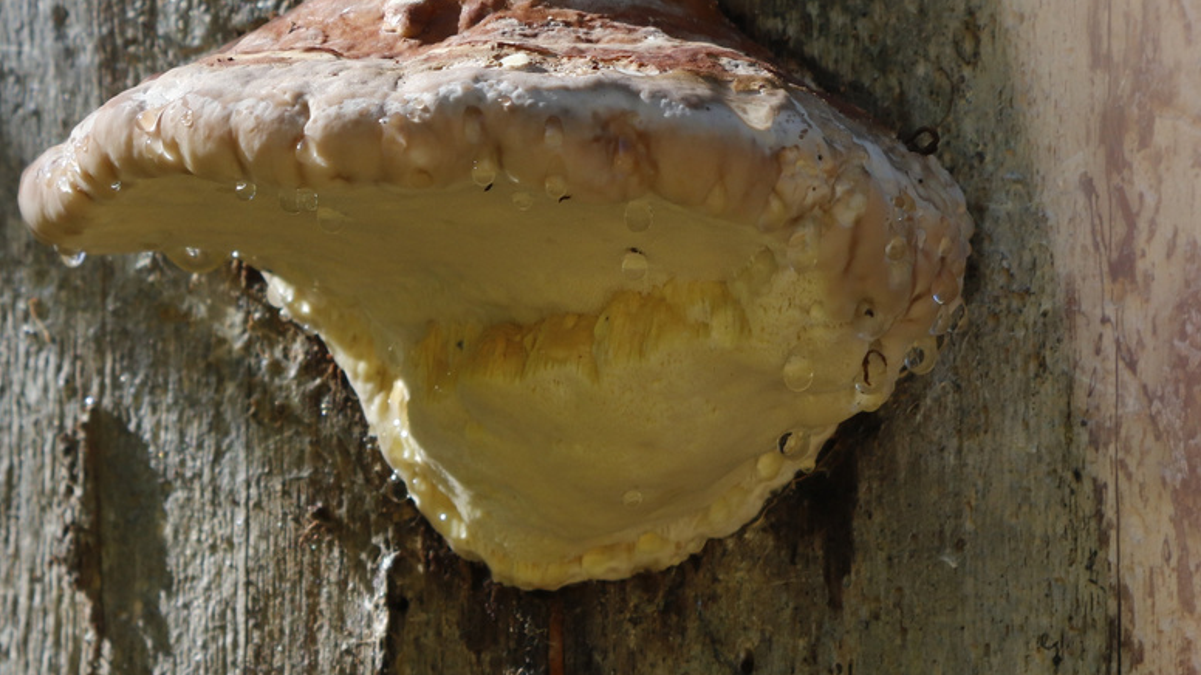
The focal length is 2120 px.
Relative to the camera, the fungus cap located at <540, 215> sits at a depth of 23.3 centimeters.
